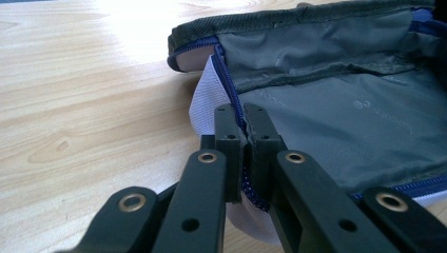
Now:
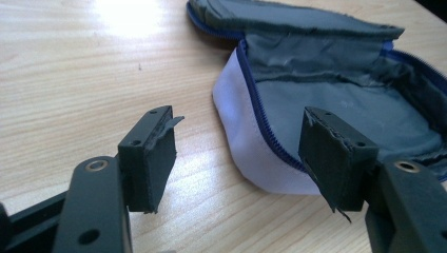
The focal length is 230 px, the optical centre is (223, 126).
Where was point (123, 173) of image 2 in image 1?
on the gripper
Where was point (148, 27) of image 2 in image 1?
[124, 173]
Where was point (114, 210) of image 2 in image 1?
on the gripper
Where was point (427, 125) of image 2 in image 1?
out of view
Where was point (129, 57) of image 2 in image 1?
hidden
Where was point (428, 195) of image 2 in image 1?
on the gripper
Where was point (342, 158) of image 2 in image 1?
on the gripper
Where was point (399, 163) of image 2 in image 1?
on the gripper
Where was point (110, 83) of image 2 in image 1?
out of view
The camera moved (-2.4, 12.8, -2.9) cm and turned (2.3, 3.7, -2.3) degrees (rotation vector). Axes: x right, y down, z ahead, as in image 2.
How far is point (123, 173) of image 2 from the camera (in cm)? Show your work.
Match in image 1: it moves with the camera, so can't triangulate
Depth by eye: about 7.3 cm
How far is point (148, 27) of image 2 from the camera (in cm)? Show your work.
Match in image 1: (124, 173)
Lens distortion: small
Without the rotation = (124, 173) rotated by (-2.3, -3.7, 2.3) degrees = (103, 180)
Disparity in y = 180 - 27 = 153 px
Pixels from centre = 180 - 126 = 54 px
Depth = (focal length * move down - pixels from centre * move ahead) / disparity = (230 * 12.8 - 54 * (-2.9)) / 153 = (2944 - (-156.6)) / 153 = 3100.6 / 153 = 20.3 cm
